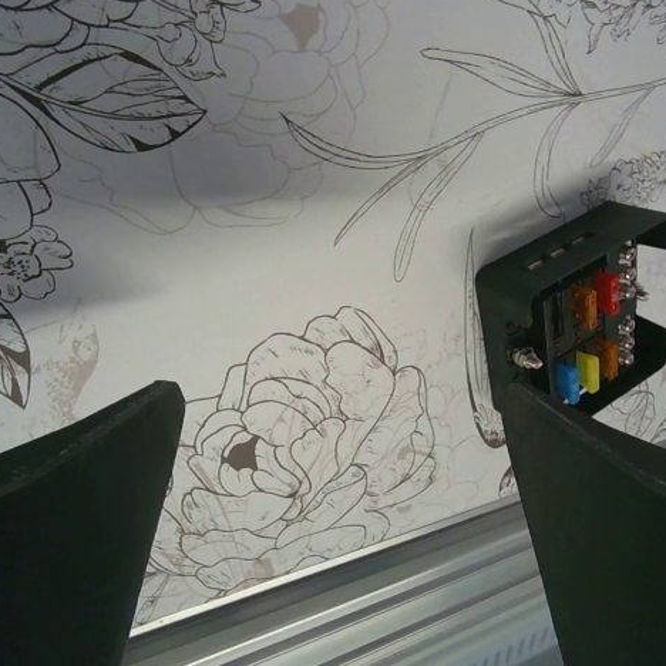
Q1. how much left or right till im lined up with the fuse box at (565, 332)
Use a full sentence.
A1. The side-to-side move that centers the gripper on the fuse box at (565, 332) is 10.3 cm to the right.

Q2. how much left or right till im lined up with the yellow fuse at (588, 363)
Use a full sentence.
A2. The side-to-side move that centers the gripper on the yellow fuse at (588, 363) is 11.6 cm to the right.

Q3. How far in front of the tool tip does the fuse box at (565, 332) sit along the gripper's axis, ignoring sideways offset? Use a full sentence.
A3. Along the tool axis, the fuse box at (565, 332) sits beyond the tool tip by 7.3 cm.

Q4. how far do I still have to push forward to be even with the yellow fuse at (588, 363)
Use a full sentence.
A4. Depth-wise, along the approach, the yellow fuse at (588, 363) lies in front of the fingers by 6.6 cm.

